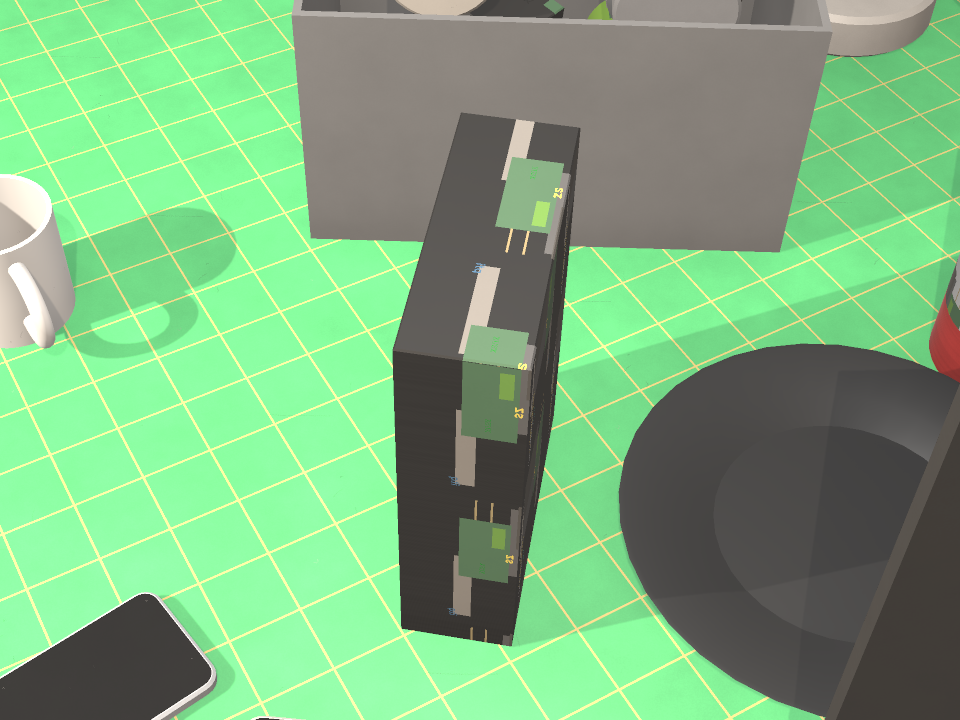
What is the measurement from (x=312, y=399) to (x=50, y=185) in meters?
0.259

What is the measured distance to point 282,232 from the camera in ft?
3.121

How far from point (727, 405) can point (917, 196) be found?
246 mm

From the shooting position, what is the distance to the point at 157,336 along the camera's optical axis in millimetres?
889

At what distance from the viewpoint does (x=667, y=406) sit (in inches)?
33.10

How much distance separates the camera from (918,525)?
475 millimetres

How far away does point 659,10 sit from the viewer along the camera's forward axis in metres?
0.885

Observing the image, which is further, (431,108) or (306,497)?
(431,108)

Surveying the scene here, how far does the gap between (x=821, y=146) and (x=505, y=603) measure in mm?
456

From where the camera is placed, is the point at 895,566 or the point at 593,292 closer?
the point at 895,566

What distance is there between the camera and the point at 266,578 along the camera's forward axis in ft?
2.549

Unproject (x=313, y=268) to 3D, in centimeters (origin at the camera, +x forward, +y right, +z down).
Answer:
(93.0, -10.4, -5.7)

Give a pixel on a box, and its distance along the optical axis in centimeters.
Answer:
(481, 374), 60.1 centimeters

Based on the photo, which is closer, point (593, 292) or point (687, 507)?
point (687, 507)

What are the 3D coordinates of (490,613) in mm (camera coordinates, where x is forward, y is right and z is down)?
(732, 5, 125)

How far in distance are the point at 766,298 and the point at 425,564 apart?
1.062ft

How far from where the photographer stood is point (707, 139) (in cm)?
88.1

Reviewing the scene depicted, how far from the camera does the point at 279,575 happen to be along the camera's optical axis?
0.778 m
